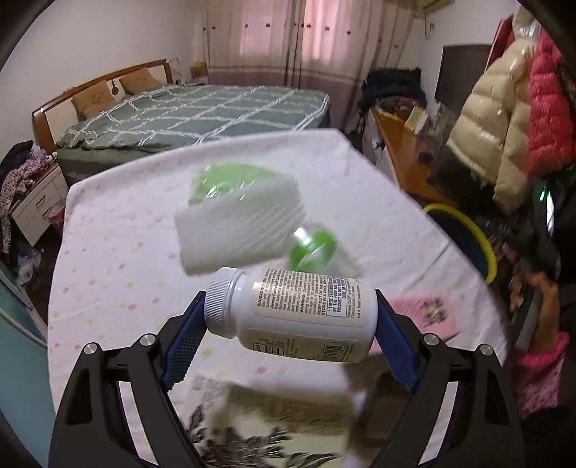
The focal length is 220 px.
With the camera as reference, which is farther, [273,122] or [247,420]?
[273,122]

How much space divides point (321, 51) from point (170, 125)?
2339mm

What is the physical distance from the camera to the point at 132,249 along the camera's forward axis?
0.764ft

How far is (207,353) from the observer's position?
0.551 feet

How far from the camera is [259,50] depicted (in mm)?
2208

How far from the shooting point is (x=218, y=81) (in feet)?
8.52

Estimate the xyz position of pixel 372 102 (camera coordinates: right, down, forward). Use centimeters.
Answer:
(93.5, -146.8, 194.5)

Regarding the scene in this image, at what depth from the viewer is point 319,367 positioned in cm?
17.0

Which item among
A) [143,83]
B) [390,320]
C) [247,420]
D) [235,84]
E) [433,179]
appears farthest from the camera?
[235,84]

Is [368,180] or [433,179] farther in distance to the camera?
[433,179]

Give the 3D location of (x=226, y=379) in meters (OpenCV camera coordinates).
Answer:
(-0.050, 0.120, 0.154)

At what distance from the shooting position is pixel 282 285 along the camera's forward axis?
9.8cm

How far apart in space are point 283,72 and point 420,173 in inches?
99.92

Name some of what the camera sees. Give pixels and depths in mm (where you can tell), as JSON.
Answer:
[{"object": "pink strawberry milk carton", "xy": [425, 313], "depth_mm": 170}, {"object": "white pill bottle", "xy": [299, 313], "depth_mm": 90}, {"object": "green band", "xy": [320, 252]}, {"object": "bed", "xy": [187, 112], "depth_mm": 1253}, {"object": "white foam sheet", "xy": [241, 223], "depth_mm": 237}, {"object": "flowered tea box", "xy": [270, 425], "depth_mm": 109}]

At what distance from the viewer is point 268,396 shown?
12.5 cm

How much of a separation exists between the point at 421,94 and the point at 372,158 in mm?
1224

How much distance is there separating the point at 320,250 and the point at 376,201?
0.20 m

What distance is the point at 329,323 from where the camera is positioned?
88 mm
